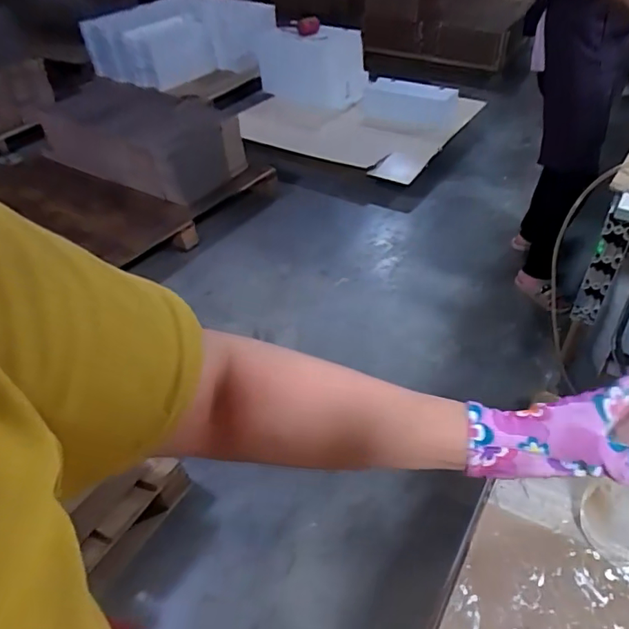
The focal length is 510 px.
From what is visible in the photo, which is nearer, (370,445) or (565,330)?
(370,445)

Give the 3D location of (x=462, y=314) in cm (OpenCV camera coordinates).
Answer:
(66.8, 2.1, 218.0)

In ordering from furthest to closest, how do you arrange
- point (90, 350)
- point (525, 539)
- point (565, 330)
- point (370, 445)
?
1. point (565, 330)
2. point (525, 539)
3. point (370, 445)
4. point (90, 350)

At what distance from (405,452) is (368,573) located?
105.2cm

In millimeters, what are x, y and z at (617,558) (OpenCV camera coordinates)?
(239, 194, 350)

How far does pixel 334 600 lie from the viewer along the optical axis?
1190 mm

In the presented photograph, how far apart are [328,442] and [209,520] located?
1191 millimetres

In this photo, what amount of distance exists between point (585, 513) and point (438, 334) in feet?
6.148

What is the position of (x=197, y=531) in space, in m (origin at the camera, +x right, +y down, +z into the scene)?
(-0.302, 0.597, 1.361)

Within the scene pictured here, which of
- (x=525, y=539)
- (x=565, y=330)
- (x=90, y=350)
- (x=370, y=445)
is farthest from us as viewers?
(x=565, y=330)

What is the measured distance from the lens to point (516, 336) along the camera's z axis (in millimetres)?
2025

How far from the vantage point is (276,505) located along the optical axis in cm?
143.9

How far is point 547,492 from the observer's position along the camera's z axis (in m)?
0.416

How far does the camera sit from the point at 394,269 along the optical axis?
237.9 cm

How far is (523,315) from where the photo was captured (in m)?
2.037

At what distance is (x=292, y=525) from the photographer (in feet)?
4.519

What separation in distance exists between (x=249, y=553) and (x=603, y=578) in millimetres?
1162

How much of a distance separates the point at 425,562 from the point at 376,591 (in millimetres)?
140

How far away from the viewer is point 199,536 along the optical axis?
53.09 inches

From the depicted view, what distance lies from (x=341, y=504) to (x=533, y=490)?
3.453 feet

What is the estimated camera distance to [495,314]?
2.099 meters

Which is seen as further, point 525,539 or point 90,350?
point 525,539

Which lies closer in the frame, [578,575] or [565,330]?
[578,575]
